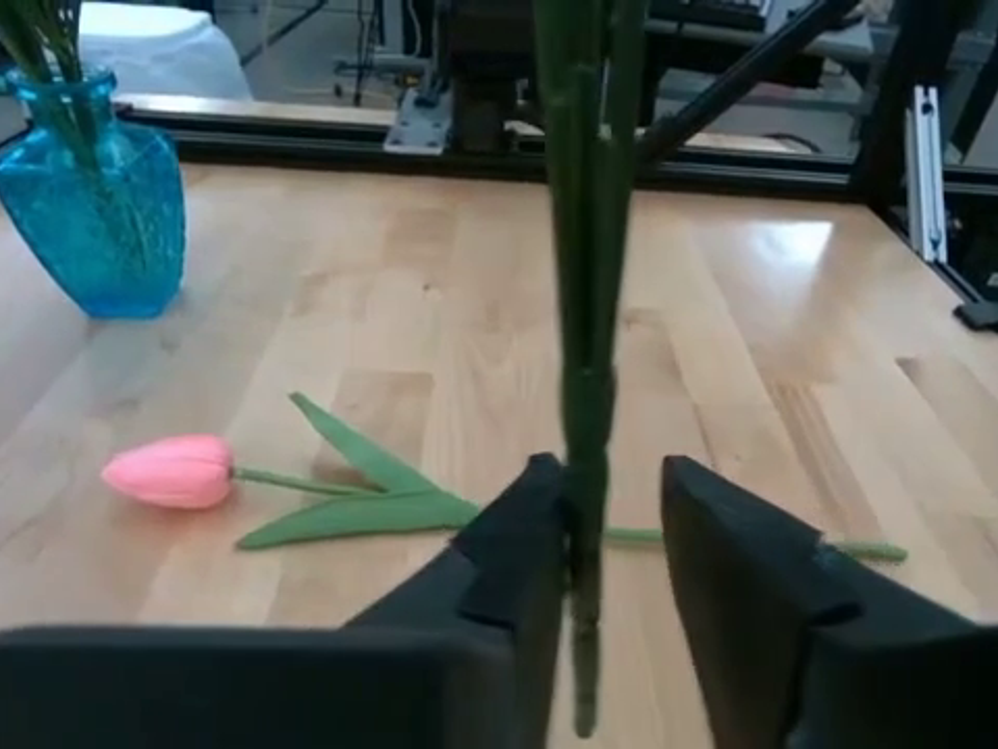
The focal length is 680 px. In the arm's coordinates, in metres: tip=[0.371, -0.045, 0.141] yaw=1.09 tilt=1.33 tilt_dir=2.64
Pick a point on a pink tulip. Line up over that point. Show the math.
Pink tulip: pixel (173, 473)
Where the gripper would land: below the picture
Offset right in the picture ≈ -0.152 m
Offset up in the picture ≈ 0.120 m
Picture right, in the arm's axes = (cos(yaw), sin(yaw)) = (cos(1.09), sin(1.09)) = (0.462, 0.887)
Picture up, in the arm's axes = (-sin(yaw), cos(yaw)) = (-0.887, 0.462)
Move = offset right × picture right + offset up × picture up = -0.152 × (0.462, 0.887) + 0.120 × (-0.887, 0.462) = (-0.177, -0.079) m
Goal = tip + move = (0.371, -0.045) + (-0.177, -0.079) = (0.194, -0.124) m
Length of the move = √((-0.177)² + (-0.079)²) = 0.194 m
Lined up to begin with (within 0.02 m)? 0.194 ≥ 0.02, so no
